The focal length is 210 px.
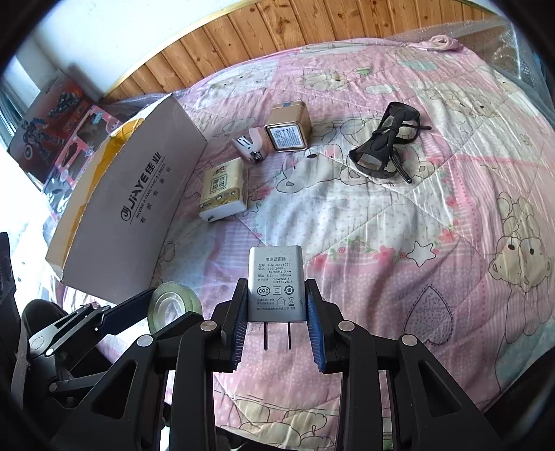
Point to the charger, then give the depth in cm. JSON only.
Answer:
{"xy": [276, 281], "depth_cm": 11.0}

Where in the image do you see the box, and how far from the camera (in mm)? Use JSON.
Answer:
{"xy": [139, 208], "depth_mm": 232}

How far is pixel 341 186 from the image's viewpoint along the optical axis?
215 millimetres

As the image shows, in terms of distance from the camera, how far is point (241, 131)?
0.332m

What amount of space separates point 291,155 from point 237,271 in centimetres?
15.8

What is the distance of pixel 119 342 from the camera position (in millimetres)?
215

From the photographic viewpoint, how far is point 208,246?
0.238 metres

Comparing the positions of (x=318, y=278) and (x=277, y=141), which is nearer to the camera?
(x=318, y=278)

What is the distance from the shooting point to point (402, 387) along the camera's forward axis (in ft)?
0.155

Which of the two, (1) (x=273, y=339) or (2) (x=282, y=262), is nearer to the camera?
(2) (x=282, y=262)

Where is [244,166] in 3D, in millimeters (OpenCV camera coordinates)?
(-39, -81, 263)

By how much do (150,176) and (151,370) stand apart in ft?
0.852

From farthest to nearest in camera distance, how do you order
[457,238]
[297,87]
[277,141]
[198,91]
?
[198,91], [297,87], [277,141], [457,238]

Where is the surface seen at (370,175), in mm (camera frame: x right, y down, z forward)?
(101, -58, 206)

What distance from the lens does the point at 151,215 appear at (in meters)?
0.252

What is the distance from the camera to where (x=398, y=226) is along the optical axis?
17.2 cm

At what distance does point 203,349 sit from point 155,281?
0.224 metres

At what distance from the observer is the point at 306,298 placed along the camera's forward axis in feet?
0.349

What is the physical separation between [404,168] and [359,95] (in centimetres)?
17.9
